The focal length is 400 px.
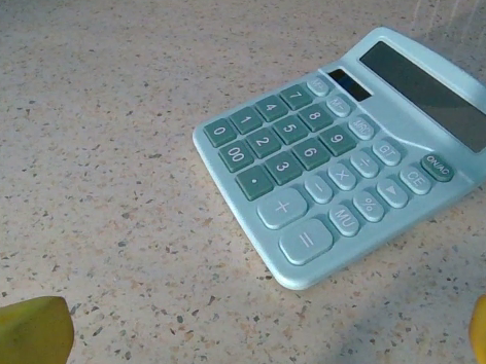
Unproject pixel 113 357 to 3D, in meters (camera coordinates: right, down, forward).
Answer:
(-0.053, 0.071, 0.169)

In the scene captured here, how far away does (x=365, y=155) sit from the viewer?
0.670 ft

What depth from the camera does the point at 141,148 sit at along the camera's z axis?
0.813 feet

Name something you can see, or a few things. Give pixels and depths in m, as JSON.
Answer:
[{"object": "pale blue calculator", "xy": [361, 153], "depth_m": 0.205}]

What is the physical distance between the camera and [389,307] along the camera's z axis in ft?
0.577

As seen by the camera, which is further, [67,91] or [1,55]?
[1,55]

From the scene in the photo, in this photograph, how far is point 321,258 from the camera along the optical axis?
0.174 m

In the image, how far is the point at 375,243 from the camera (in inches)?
6.97

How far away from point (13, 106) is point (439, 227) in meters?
0.278

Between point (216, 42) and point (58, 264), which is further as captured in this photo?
point (216, 42)

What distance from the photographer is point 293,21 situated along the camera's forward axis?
0.344m

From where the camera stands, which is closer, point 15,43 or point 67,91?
point 67,91

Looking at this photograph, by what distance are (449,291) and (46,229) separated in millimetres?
198

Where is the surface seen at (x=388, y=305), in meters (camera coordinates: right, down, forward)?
(0.064, 0.055, 0.176)

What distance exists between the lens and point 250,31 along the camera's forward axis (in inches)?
13.17

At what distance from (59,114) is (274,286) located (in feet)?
0.610

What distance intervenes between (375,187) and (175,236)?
102 millimetres

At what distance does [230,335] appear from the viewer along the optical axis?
172 mm
